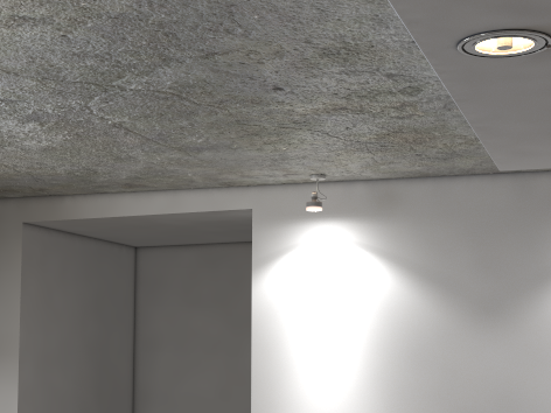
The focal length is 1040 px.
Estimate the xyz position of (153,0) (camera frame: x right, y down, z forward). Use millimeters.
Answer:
(-283, -477, 2423)

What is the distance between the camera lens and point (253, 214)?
507 cm

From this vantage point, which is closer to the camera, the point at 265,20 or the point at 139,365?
the point at 265,20

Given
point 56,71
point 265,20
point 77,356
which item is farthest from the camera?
point 77,356

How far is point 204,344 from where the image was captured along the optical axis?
257 inches

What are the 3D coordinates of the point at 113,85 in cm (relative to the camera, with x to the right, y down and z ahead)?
(-50, -37, 321)

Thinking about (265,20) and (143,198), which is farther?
(143,198)

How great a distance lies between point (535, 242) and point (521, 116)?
1.77m

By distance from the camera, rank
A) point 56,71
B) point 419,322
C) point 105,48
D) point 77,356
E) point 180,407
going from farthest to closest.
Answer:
1. point 180,407
2. point 77,356
3. point 419,322
4. point 56,71
5. point 105,48

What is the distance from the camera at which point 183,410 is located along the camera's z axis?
21.3 feet

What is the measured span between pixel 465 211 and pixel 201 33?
2375mm

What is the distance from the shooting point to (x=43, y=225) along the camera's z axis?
5.62 m

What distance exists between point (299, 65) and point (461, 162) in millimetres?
1673

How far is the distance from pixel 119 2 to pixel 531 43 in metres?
0.94

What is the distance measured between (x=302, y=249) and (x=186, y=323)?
6.02ft

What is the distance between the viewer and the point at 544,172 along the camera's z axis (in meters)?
4.66

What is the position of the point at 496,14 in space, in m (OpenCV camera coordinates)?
(0.44, -0.38, 2.09)

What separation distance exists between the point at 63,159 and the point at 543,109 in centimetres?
224

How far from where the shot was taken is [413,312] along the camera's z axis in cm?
476

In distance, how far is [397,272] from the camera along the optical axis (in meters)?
4.81

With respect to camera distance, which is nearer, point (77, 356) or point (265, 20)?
point (265, 20)

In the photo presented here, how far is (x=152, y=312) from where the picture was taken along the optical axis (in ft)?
21.8

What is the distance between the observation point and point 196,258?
661 centimetres
